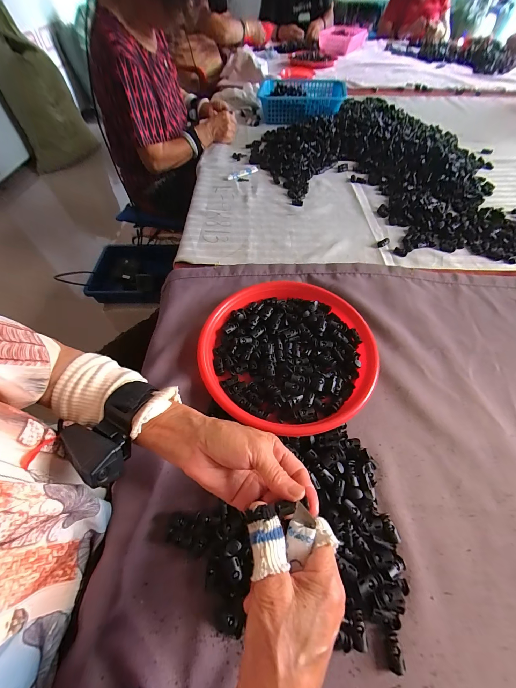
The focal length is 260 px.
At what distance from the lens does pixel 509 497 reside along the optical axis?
306mm

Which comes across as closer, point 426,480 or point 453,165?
point 426,480

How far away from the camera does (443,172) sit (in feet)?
2.180

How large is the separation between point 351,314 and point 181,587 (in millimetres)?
403

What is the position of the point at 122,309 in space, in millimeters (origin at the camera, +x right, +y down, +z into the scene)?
(-458, -115, 891)

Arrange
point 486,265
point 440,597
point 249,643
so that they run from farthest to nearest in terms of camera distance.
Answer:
point 486,265 → point 440,597 → point 249,643

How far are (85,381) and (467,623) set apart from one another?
0.440 meters

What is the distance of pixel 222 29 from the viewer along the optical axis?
130.6cm

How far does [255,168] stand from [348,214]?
32.2cm

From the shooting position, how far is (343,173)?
2.432ft

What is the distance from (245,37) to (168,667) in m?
2.279

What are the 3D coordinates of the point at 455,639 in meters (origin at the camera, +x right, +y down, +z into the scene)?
(0.184, 0.275, 0.245)

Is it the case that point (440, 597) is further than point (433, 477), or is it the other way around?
point (433, 477)

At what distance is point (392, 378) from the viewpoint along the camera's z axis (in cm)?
38.6

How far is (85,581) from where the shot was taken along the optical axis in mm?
238

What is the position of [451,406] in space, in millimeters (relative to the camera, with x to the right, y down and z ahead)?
(267, 86, 364)

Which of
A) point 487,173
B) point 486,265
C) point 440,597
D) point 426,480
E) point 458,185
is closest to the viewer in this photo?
point 440,597

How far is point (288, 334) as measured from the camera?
1.335 feet

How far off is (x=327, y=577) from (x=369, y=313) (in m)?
0.366

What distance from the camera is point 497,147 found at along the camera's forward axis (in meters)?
0.800

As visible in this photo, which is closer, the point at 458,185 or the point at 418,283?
the point at 418,283

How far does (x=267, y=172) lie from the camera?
2.469ft

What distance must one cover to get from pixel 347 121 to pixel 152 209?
0.740 meters
